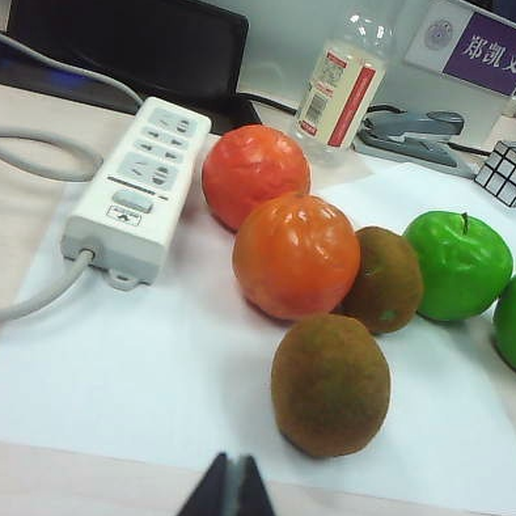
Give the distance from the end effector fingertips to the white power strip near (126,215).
25.9 centimetres in a straight line.
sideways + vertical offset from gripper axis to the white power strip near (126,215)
It's 8.7 centimetres left and 7.8 centimetres down.
